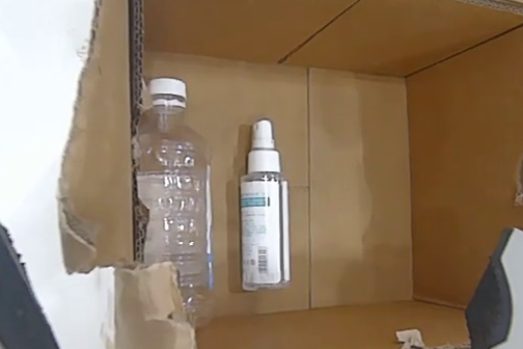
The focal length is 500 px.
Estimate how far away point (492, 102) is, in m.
0.402
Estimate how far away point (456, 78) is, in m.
0.437
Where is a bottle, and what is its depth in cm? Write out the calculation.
Pixel: (266, 240)
Edge pixels: (262, 119), (266, 288)
Apparent span = √((266 − 262)² + (288 − 119)²) = 169 px
Real span ≈ 13.9 cm
Distance = focal length × real span / apparent span = 500 × 13.9 / 169 = 41.1 cm
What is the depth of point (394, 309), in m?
0.444
